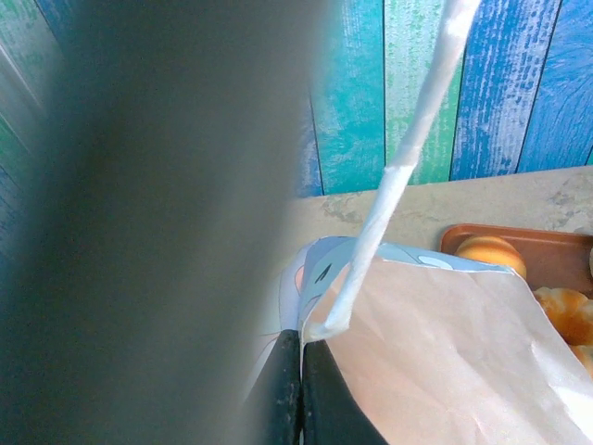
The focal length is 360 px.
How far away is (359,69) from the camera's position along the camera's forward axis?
17.44 inches

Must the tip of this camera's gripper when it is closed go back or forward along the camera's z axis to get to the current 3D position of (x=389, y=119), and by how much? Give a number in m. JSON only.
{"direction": "forward", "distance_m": 0.388}

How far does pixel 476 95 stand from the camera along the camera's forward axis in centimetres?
45.9

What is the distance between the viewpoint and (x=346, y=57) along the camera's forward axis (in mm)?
435

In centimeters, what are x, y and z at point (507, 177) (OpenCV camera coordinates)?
(29.5, -6.4, 50.6)

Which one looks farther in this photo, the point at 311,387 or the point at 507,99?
the point at 507,99

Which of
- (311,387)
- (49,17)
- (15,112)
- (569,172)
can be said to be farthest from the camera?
(569,172)

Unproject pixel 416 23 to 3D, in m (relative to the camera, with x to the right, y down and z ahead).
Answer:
(0.135, -0.226, 0.408)

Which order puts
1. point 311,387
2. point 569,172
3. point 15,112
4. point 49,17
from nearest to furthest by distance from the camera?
point 311,387
point 49,17
point 15,112
point 569,172

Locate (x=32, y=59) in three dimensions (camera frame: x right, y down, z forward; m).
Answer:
(-0.328, -0.201, 0.441)

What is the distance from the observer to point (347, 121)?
0.488 metres

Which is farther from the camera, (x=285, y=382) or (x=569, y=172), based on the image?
(x=569, y=172)

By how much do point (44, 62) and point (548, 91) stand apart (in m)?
0.630

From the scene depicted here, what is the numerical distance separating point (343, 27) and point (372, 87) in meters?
0.081

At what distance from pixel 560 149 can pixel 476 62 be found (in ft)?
0.625

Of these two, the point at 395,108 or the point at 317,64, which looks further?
the point at 395,108

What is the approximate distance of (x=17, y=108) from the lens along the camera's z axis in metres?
0.451

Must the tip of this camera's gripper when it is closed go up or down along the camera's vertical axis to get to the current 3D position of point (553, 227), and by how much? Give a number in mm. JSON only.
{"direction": "up", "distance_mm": 28}

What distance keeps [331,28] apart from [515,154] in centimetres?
31.4

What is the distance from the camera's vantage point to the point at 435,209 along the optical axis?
483mm

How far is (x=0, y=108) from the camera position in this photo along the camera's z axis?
438 mm

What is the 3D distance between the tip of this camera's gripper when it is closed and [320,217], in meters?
0.417

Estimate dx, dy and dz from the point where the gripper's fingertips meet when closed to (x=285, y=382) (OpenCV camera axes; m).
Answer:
(-0.003, -0.004, -0.029)

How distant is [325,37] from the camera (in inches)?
16.52

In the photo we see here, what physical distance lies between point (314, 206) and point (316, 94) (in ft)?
0.509

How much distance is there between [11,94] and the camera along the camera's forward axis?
44.3 cm

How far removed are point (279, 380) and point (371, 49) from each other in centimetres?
44.0
